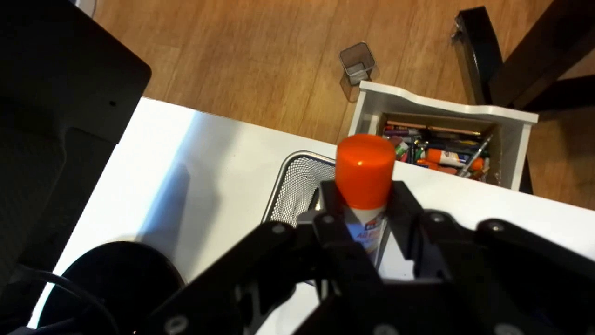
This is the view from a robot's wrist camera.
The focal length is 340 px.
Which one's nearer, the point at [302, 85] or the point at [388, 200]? point at [388, 200]
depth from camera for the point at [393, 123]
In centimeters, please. 72.4
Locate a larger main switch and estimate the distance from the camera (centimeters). not found
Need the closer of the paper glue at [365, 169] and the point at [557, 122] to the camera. paper glue at [365, 169]
